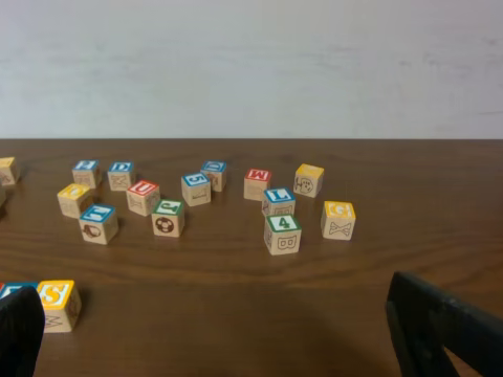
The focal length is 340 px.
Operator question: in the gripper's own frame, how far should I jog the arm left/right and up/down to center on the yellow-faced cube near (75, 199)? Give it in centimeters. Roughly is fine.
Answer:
16 to the left, then 11 down
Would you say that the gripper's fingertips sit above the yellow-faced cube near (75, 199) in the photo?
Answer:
no
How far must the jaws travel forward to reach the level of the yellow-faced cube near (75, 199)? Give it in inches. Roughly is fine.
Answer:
11
